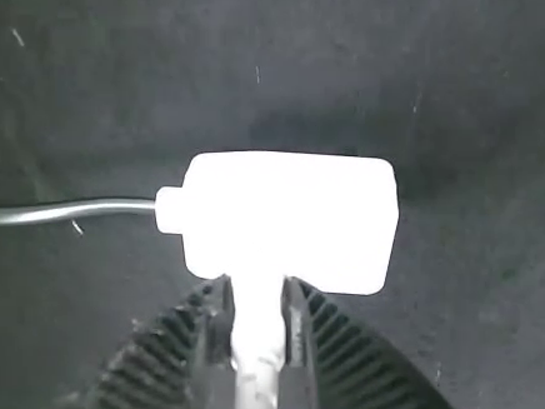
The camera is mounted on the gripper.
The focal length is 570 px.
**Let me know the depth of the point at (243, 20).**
14 cm

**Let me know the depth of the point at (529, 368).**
21 cm

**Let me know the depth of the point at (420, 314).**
19 cm

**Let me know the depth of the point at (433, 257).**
18 cm

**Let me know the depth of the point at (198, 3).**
14 cm

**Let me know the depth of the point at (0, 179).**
17 cm

